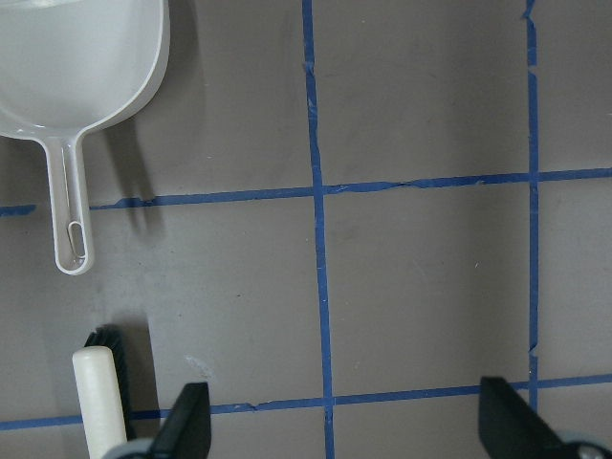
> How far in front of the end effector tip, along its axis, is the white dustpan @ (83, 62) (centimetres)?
31.7 cm.
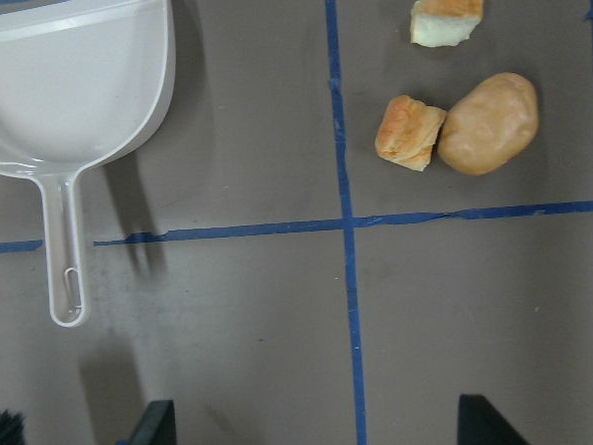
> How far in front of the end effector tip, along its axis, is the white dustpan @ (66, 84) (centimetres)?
30.6 cm.
